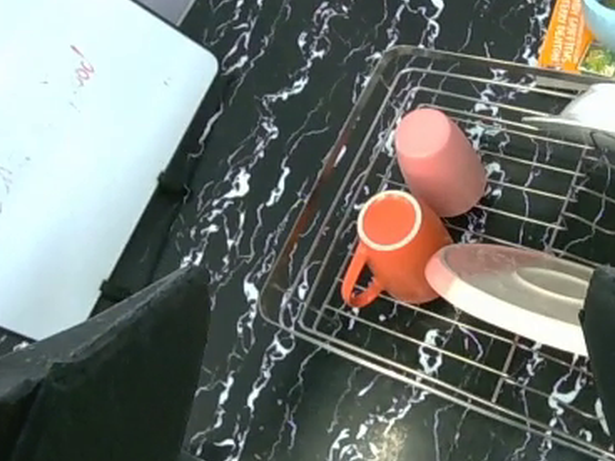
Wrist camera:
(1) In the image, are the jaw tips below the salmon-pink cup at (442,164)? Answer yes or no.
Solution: Yes
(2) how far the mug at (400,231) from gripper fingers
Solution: About 40.8 centimeters
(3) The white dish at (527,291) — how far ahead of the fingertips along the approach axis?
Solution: About 16.6 centimeters
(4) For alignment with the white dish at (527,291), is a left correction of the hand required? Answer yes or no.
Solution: No
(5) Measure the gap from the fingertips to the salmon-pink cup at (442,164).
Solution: About 44.4 centimeters
